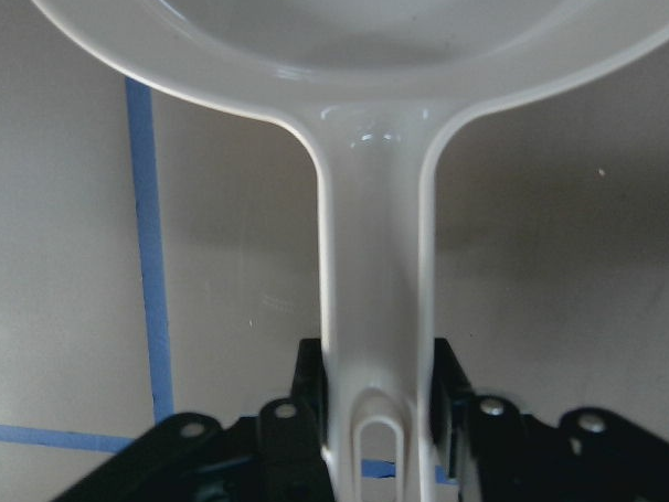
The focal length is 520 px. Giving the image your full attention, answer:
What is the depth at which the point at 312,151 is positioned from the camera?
0.147 metres

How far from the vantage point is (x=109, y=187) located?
0.681 ft

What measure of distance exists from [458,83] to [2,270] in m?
0.201

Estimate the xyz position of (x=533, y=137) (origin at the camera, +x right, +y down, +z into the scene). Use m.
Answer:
(0.074, -0.042, 0.191)

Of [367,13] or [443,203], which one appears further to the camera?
[443,203]

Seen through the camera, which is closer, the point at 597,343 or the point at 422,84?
the point at 422,84

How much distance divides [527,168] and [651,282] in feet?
0.231

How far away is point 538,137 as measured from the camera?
19.0cm

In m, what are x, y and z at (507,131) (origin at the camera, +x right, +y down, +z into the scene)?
(0.064, -0.044, 0.191)

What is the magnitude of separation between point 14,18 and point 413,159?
0.521ft

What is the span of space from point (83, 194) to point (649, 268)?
0.228 meters

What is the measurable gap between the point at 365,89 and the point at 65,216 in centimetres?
13.5

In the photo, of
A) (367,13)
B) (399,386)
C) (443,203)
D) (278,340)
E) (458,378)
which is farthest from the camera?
(278,340)

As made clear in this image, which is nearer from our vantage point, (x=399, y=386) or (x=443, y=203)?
(x=399, y=386)

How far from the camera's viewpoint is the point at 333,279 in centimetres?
15.3

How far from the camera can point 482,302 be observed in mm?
212

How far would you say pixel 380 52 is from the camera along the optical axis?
0.177 metres

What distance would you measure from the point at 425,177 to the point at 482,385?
0.118 meters

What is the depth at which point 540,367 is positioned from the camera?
0.219 metres

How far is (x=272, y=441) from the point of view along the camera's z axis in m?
0.099

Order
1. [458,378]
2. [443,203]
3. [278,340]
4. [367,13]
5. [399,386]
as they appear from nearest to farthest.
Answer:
[458,378] → [399,386] → [367,13] → [443,203] → [278,340]

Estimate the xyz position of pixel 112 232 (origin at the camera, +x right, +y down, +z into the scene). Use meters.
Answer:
(-0.092, -0.008, 0.214)

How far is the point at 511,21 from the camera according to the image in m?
0.169
